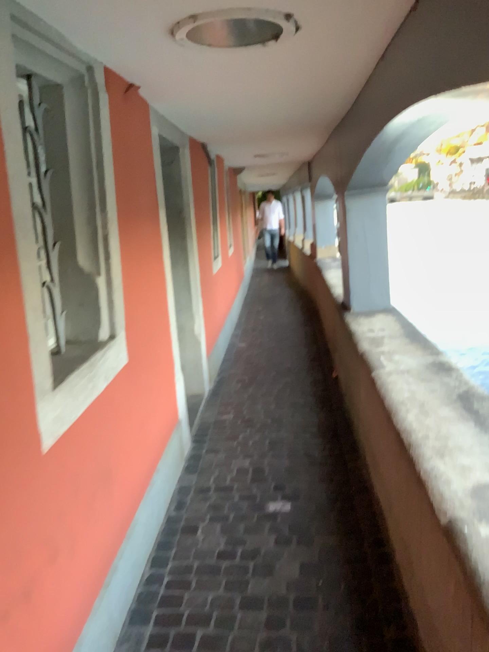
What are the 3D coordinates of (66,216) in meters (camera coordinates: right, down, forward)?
(-0.63, -0.37, 1.95)

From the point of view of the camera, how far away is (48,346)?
1586 millimetres

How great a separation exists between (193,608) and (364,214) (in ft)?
9.29

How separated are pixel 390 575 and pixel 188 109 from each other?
2462 millimetres

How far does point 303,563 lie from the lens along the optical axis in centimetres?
218

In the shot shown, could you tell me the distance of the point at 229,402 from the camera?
4.13m

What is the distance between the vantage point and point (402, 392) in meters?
2.28

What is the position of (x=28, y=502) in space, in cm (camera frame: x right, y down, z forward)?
(-53, 45, 133)

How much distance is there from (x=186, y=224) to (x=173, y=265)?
1.13 feet

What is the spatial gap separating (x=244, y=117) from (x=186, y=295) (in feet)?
4.39

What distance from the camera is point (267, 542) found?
2.33 m

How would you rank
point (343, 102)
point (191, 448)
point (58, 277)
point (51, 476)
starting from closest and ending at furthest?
point (51, 476) < point (58, 277) < point (343, 102) < point (191, 448)

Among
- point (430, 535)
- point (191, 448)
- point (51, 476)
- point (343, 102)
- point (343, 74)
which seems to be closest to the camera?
point (51, 476)

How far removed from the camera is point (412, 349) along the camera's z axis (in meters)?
2.90

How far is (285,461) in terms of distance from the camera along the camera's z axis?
3096 millimetres

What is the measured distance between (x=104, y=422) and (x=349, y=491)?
4.54ft

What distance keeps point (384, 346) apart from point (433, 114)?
1328 millimetres

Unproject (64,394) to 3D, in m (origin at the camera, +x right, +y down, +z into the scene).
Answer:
(-0.53, 0.22, 1.61)

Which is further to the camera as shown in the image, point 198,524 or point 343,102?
point 343,102

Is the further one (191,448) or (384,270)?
(384,270)

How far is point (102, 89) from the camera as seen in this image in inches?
75.8

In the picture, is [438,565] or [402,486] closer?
[438,565]

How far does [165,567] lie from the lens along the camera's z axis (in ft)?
7.15
